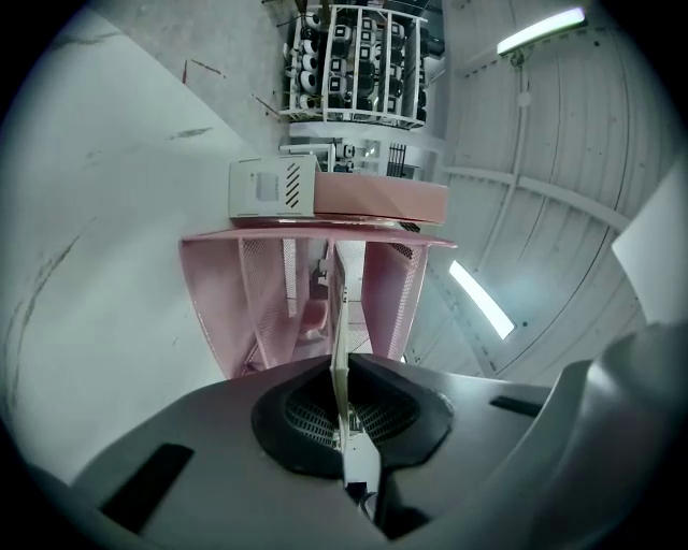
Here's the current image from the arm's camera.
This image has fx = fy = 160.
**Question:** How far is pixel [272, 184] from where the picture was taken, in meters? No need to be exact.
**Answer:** Approximately 0.19 m.

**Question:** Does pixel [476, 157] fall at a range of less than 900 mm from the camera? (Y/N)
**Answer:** N.

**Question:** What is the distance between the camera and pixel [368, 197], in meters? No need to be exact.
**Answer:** Approximately 0.21 m.

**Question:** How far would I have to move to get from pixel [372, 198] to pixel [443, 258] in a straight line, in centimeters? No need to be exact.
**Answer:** Approximately 323 cm.

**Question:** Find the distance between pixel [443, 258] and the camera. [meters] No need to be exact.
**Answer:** Approximately 2.84 m.

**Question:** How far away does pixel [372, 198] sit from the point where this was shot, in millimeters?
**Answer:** Approximately 208 mm.

